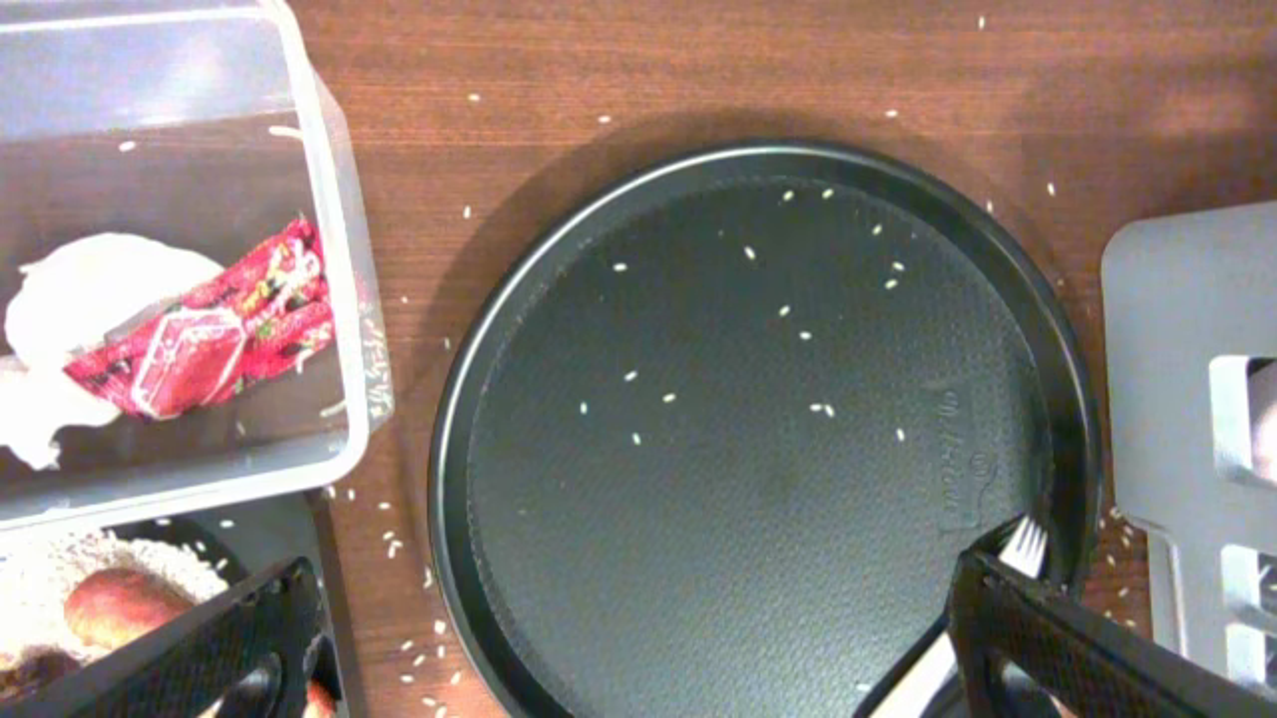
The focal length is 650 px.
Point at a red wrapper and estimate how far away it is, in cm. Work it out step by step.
Position in the image: (246, 326)
Opposite edges: (186, 294), (244, 387)
Apparent span = √((244 - 186)² + (387 - 294)²) = 110 px
Real span ≈ 5.1 cm
Distance = focal length · real span / apparent span = 650 · 5.1 / 110 = 30.1 cm
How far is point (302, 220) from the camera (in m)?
0.314
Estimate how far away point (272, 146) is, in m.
0.320
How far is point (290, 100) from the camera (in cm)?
31.6
